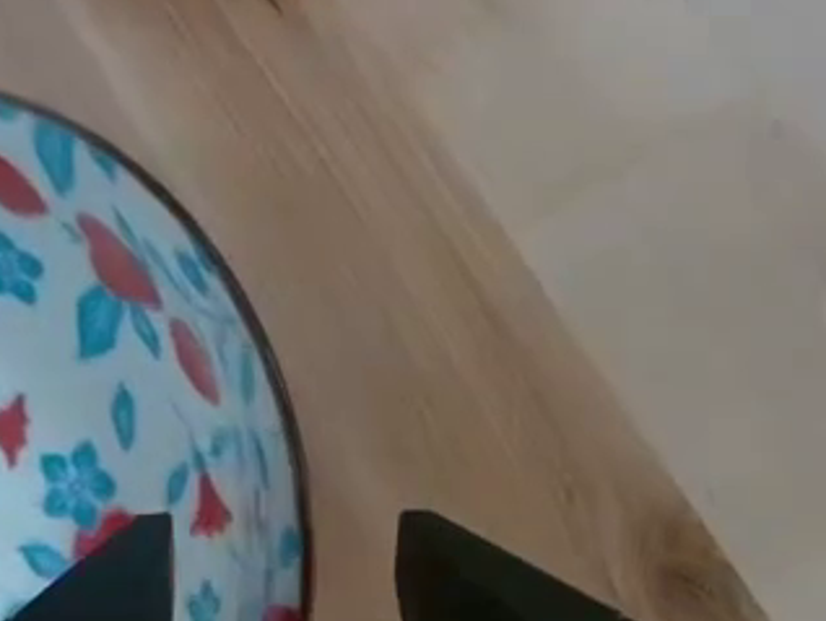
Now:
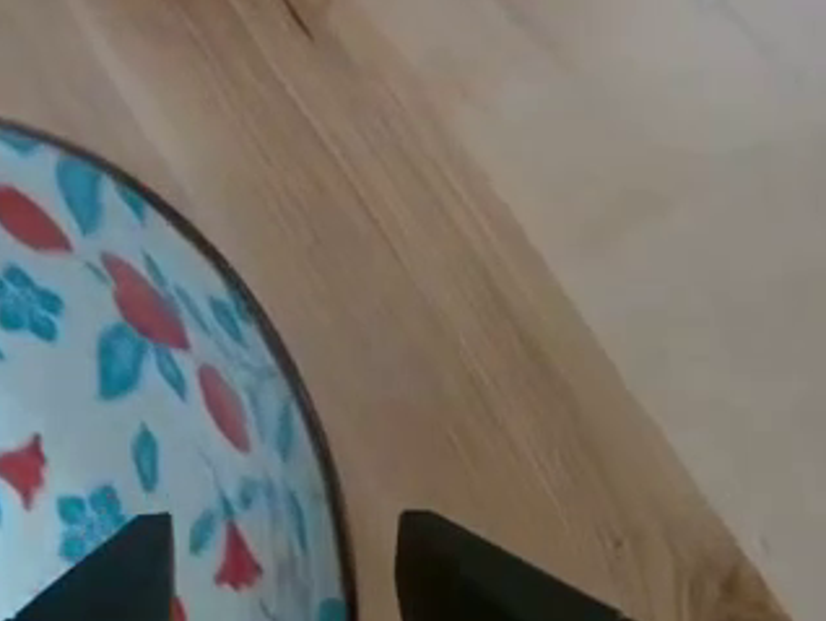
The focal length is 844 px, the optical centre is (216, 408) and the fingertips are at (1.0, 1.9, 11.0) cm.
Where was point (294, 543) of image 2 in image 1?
[258, 484]
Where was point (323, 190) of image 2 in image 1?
[290, 157]
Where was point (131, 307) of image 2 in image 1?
[105, 267]
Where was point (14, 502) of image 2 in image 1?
out of view
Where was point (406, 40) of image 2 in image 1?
[372, 18]
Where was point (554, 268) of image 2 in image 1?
[509, 230]
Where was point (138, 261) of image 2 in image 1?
[111, 220]
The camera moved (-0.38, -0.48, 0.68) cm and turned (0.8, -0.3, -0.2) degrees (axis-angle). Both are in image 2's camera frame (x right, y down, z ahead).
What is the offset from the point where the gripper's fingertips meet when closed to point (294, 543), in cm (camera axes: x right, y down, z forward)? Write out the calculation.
Match in image 1: (258, 484)
Lens distortion: small
Without the rotation = (258, 484) rotated by (-0.8, 0.3, 0.2) degrees = (262, 496)
Disparity in y = 496 - 543 = -47 px
Pixels from centre = 496 - 408 = 88 px
Depth = (focal length × move down - pixels from centre × move ahead) / disparity = (844 × (-0.48) - 88 × 0.68) / (-47) = (-405.12 - 59.84) / (-47) = -464.96 / (-47) = 9.9 cm
Right of the camera = (x - centre x) × depth / focal length = (294 - 216) × 9.9 / 844 = 0.9 cm
Down from the camera = (y - centre y) × depth / focal length = (543 - 408) × 9.9 / 844 = 1.6 cm
From the fingertips = (right, down, depth) - fingertips = (0.9, 1.6, 9.9) - (1.0, 1.9, 11.0) = (-0.1, -0.3, -1.1) cm
Between the fingers? yes
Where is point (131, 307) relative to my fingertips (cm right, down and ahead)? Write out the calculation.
Match in image 1: (105, 267)
Lens distortion: small
Without the rotation = (105, 267) rotated by (-0.8, 0.3, 0.2) degrees = (110, 279)
Disparity in y = 279 - 307 = -28 px
Pixels from centre = 279 - 408 = -129 px
Depth = (focal length × move down - pixels from centre × move ahead) / disparity = (844 × (-0.48) - (-129) × 0.68) / (-28) = (-405.12 - (-87.72)) / (-28) = -317.4 / (-28) = 11.3 cm
Right of the camera = (x - centre x) × depth / focal length = (131 - 216) × 11.3 / 844 = -1.1 cm
Down from the camera = (y - centre y) × depth / focal length = (307 - 408) × 11.3 / 844 = -1.4 cm
From the fingertips = (right, down, depth) - fingertips = (-1.1, -1.4, 11.3) - (1.0, 1.9, 11.0) = (-2.1, -3.3, 0.3) cm
Between the fingers? no
